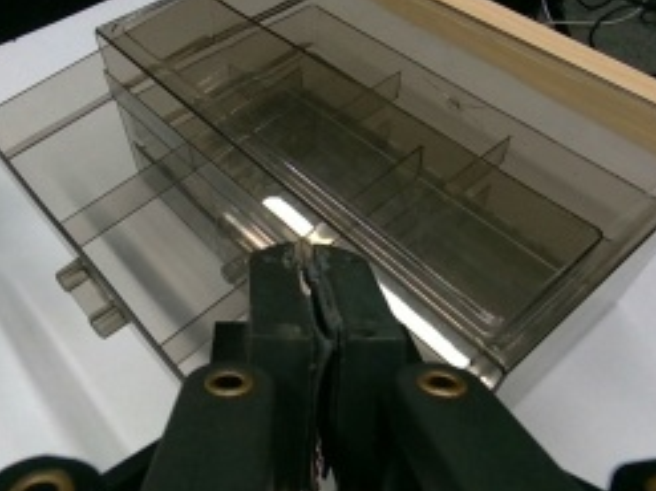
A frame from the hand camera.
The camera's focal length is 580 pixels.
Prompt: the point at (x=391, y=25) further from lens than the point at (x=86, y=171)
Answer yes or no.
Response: no

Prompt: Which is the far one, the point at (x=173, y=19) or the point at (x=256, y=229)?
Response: It would be the point at (x=173, y=19).

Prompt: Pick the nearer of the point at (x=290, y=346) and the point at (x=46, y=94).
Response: That would be the point at (x=290, y=346).

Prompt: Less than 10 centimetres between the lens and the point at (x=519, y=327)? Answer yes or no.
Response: no

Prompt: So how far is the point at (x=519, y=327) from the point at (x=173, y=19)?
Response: About 21.8 centimetres apart.

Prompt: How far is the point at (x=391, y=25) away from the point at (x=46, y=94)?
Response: Around 17.3 centimetres.

